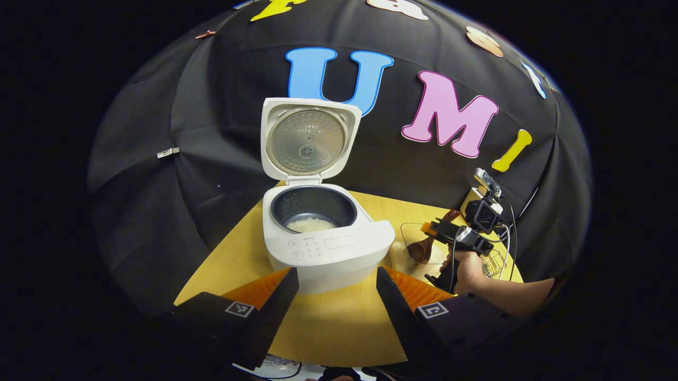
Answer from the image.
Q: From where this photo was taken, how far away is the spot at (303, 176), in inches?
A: 18.4 in
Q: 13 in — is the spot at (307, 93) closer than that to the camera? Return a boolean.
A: false
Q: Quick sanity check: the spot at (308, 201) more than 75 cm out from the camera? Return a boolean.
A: false
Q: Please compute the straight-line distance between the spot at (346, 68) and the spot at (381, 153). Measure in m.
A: 0.359 m
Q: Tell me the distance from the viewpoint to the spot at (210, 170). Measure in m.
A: 0.577 m
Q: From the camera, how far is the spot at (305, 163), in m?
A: 0.445 m
